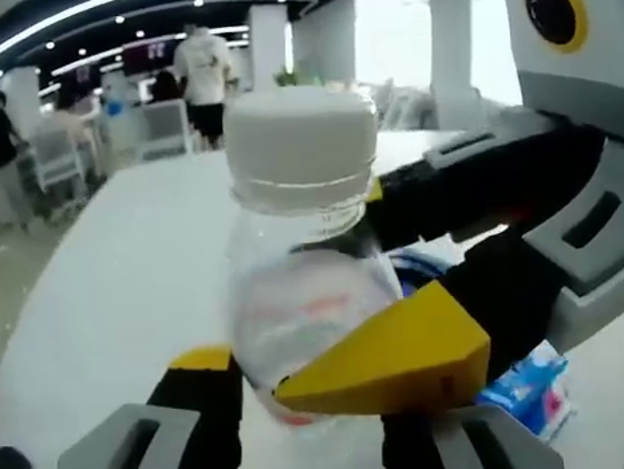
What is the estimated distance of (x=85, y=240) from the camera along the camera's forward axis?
435 millimetres

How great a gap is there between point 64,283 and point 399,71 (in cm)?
394.4

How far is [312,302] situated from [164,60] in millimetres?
3175

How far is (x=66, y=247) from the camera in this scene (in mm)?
411

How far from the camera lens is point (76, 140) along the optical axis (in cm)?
188.6

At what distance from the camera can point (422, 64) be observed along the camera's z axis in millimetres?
2805

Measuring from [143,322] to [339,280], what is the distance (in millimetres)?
311

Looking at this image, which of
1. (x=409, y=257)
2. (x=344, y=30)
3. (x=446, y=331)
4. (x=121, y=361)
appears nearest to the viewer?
(x=446, y=331)

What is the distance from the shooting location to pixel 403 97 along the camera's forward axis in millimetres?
2120

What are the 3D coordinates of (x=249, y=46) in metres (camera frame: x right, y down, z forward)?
(-1.175, -3.572, 4.465)

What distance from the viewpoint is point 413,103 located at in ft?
7.100

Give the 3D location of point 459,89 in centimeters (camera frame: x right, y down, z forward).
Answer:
(86.0, -82.8, 132.3)

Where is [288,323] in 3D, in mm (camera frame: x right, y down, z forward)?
(-6, 23, 70)

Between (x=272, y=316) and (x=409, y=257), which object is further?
(x=409, y=257)

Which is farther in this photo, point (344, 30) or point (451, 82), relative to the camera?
point (344, 30)

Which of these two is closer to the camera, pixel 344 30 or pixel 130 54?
pixel 130 54

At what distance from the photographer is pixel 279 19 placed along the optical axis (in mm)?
4300

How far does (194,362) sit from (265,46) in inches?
224.68

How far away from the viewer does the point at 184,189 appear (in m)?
0.624

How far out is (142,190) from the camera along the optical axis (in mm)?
636

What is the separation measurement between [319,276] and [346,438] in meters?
0.194

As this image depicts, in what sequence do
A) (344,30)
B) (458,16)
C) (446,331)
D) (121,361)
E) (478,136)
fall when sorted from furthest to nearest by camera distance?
(344,30) > (458,16) > (121,361) > (478,136) > (446,331)

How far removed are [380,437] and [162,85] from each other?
256.7 centimetres
